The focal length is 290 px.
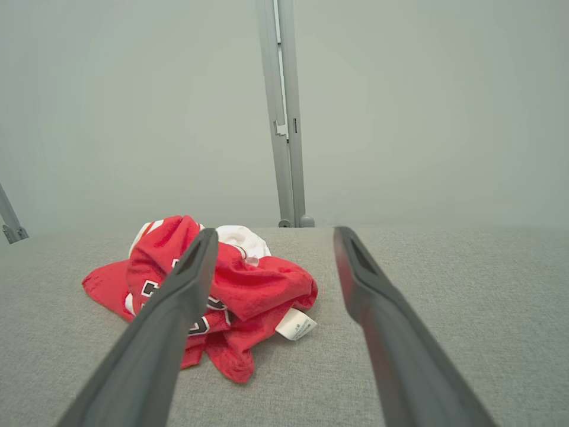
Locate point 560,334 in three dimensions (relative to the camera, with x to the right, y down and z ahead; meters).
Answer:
(0.241, 0.105, 0.260)

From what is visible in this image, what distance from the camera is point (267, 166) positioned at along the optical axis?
762 mm

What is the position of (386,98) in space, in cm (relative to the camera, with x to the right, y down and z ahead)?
(22.7, -25.5, 66.3)

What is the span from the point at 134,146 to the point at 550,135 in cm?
100.2

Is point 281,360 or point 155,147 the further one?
point 155,147

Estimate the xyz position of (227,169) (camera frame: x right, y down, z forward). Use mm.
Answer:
(-154, -118, 779)

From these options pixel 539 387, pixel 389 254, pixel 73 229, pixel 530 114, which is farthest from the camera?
pixel 73 229

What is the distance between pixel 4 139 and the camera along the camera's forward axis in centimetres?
83.8

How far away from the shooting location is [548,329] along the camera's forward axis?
0.265 meters

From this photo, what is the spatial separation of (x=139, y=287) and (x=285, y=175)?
22.05 inches

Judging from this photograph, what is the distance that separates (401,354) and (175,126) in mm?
795

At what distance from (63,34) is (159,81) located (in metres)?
0.280

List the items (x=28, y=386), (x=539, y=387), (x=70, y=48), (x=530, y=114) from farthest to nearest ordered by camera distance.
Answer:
(x=70, y=48), (x=530, y=114), (x=28, y=386), (x=539, y=387)

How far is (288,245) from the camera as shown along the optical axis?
42.9 cm

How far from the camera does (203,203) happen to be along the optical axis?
0.835 meters

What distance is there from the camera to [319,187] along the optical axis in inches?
30.57

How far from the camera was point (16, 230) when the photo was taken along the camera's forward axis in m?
0.981

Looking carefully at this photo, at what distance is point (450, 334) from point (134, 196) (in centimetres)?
85.8

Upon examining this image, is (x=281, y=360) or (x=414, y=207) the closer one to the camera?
(x=281, y=360)

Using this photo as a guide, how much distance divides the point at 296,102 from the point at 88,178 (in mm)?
667

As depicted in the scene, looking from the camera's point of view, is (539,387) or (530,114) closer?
(539,387)

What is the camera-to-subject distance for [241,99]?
70.0cm

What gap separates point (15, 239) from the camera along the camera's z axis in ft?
3.248
